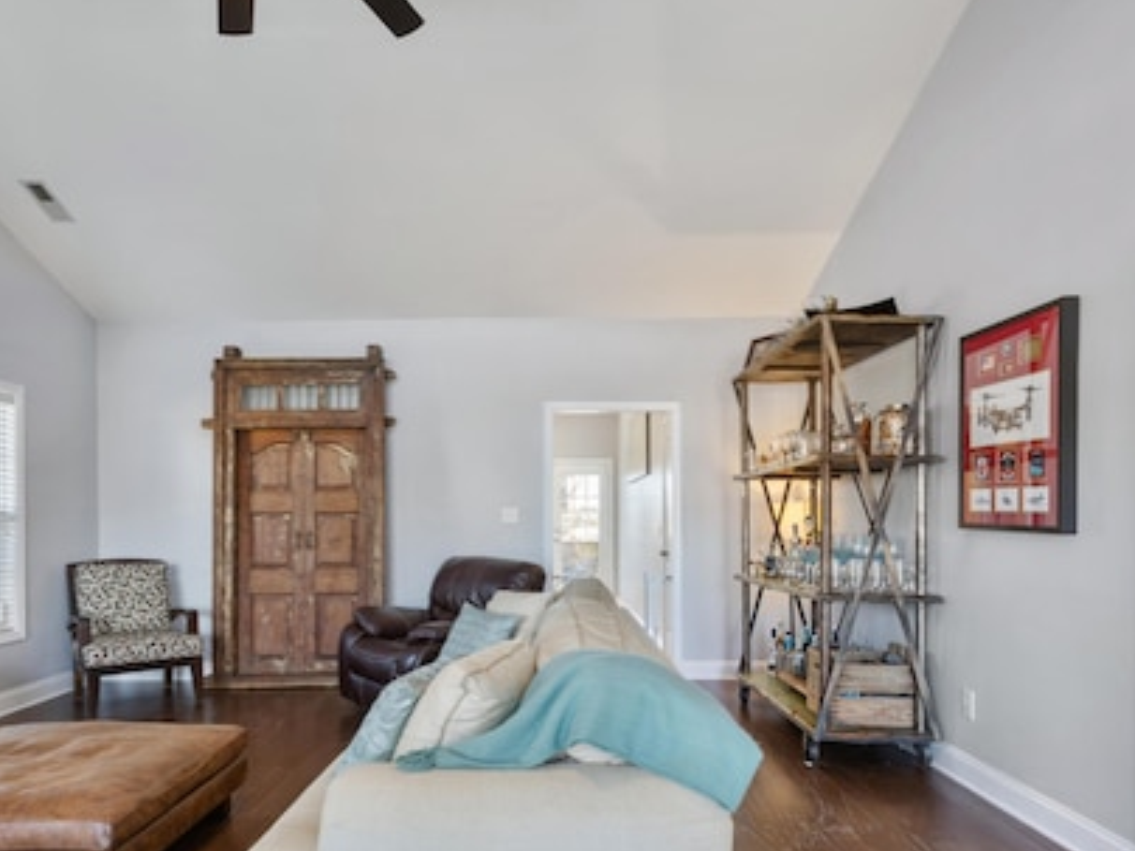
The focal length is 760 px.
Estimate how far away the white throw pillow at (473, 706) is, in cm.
163.3
